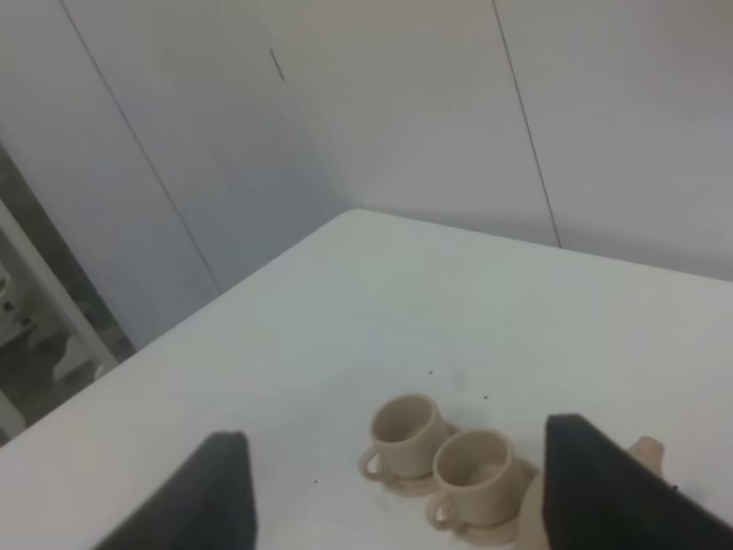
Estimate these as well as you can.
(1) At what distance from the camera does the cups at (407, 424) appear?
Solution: Approx. 53.9 cm
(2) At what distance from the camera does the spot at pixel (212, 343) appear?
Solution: Approx. 88.1 cm
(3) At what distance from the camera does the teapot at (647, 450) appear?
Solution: Approx. 10.8 cm
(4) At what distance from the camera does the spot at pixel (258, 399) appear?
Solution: Approx. 72.1 cm
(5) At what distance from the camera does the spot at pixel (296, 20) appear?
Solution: Approx. 95.0 cm
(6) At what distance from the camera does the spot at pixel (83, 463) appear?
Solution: Approx. 75.5 cm
